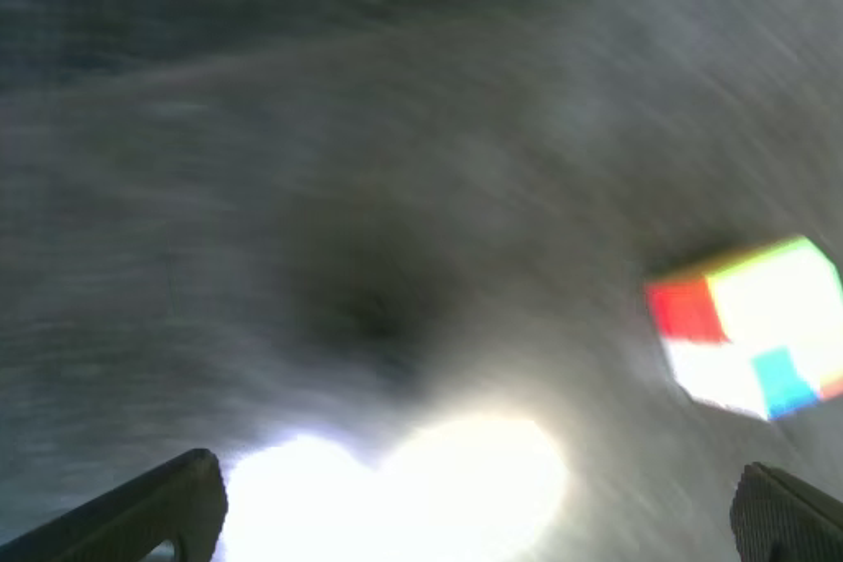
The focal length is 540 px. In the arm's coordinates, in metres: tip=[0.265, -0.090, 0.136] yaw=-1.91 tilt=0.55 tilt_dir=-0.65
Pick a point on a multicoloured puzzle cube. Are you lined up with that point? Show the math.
Multicoloured puzzle cube: at (753, 319)
Spot straight below the gripper: (426, 380)
Offset right in the picture ~ 0.116 m
Offset up in the picture ~ 0.028 m
Picture right, in the arm's axes = (cos(yaw), sin(yaw)) = (cos(-1.91), sin(-1.91)) = (-0.333, -0.943)
Picture up, in the arm's axes = (-sin(yaw), cos(yaw)) = (0.943, -0.333)
Move = offset right * picture right + offset up * picture up = 0.116 * (-0.333, -0.943) + 0.028 * (0.943, -0.333) = (-0.012, -0.119) m
Target = tip + move = (0.265, -0.090) + (-0.012, -0.119) = (0.253, -0.209) m
Length of the move = sqrt((-0.012)**2 + (-0.119)**2) = 0.120 m
Lined up (within 0.02 m)? 0.120 >= 0.02, so no
